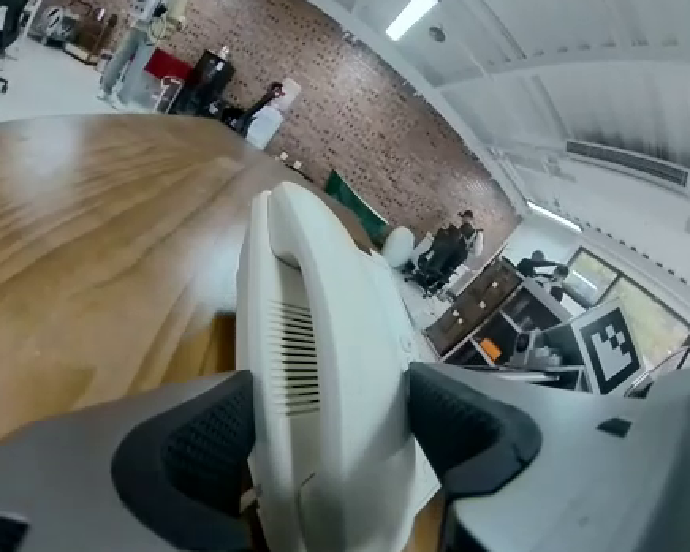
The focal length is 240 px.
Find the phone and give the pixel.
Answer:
[309,347]

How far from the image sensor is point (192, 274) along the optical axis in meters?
0.171

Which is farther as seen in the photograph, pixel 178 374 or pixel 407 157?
pixel 407 157

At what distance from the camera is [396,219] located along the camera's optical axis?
3.911m

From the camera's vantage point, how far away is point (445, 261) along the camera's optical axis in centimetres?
335.5

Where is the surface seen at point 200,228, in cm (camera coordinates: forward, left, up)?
(21.5, 14.7, 4.5)

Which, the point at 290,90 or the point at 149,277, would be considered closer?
the point at 149,277

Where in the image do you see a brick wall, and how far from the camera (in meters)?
[355,109], 2.861 meters

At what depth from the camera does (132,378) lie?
0.309 feet

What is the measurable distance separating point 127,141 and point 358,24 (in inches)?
149.37

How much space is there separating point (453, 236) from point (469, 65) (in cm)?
229.0

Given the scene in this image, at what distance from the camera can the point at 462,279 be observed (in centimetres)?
427.8

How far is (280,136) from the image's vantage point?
2918mm

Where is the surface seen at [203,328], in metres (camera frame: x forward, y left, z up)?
(0.148, 0.095, -0.038)

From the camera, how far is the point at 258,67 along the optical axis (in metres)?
2.332

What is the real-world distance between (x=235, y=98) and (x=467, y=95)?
10.734 feet

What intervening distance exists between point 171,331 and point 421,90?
402.5 centimetres

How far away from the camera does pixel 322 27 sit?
2152mm

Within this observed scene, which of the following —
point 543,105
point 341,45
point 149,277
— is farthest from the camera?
point 341,45
